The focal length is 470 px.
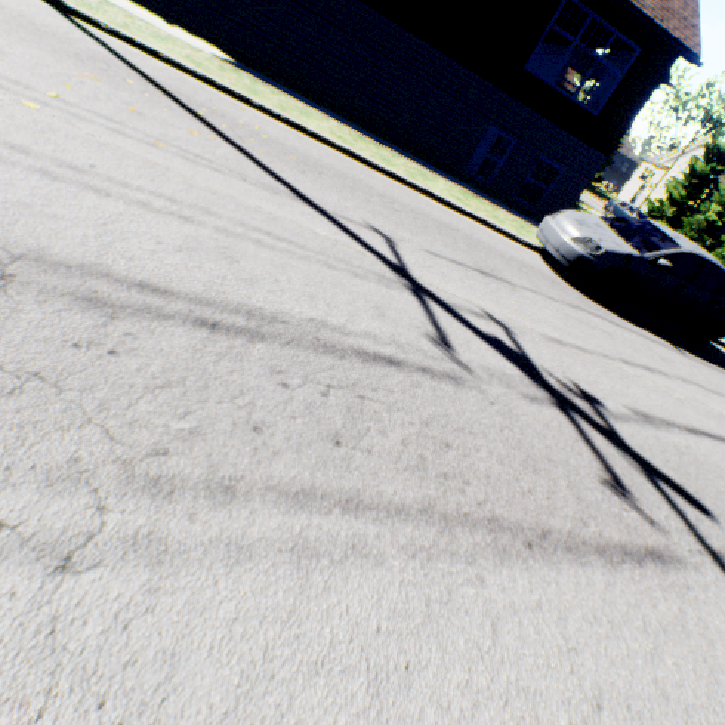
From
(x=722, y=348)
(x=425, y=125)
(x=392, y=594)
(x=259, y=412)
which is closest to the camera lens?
(x=392, y=594)

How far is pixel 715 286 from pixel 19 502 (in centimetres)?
1117

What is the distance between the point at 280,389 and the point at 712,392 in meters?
7.47

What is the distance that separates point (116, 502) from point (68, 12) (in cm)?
850

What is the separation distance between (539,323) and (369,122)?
10737mm

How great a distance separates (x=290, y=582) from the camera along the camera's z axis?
1.85m

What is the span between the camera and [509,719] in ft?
5.96

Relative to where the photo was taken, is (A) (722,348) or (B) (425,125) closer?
(A) (722,348)

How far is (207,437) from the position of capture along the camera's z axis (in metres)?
2.19

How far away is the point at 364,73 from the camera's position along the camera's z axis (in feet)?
43.0

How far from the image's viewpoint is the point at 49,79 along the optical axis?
183 inches

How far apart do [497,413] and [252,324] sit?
191cm

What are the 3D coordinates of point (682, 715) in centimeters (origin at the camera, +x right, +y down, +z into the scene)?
(148, 161, 220)

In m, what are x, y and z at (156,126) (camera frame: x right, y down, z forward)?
(-2.16, -2.49, 4.98)

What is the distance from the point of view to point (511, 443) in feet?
10.9

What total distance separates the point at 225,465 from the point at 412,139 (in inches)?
564

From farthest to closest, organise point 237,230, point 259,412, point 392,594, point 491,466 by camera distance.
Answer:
point 237,230, point 491,466, point 259,412, point 392,594

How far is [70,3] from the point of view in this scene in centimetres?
707

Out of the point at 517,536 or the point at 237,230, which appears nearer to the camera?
the point at 517,536

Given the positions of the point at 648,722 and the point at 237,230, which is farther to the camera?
the point at 237,230

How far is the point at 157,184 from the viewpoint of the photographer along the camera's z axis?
3924 mm

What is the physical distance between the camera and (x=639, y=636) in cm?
246

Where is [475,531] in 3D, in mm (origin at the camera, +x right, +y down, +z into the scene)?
(593, 869, 2478)
